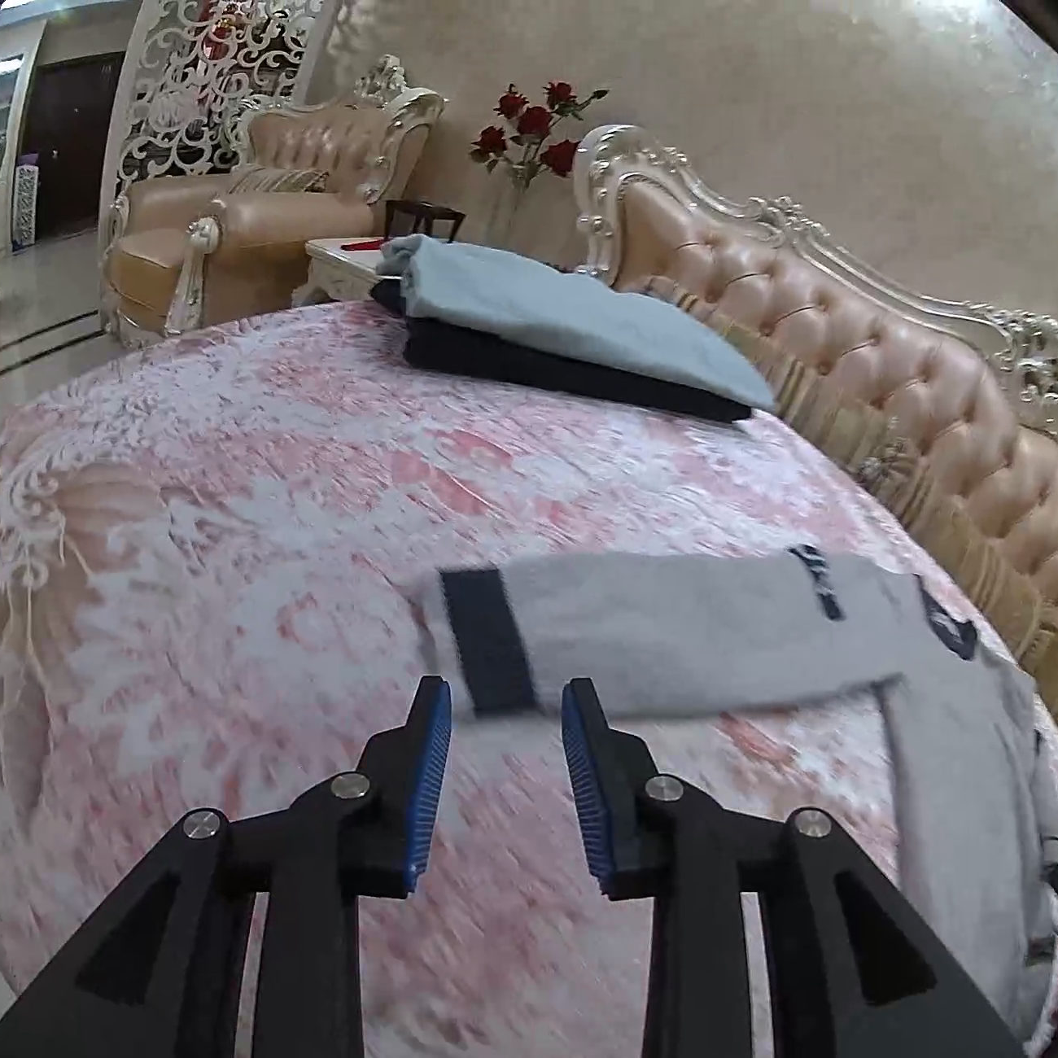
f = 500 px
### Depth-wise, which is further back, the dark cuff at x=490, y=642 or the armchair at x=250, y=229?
armchair

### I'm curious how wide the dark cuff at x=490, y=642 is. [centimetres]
2.7

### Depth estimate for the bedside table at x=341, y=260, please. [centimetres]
98.9

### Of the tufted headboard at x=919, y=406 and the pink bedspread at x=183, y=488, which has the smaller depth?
pink bedspread

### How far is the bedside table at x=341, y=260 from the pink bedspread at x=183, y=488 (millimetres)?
1065

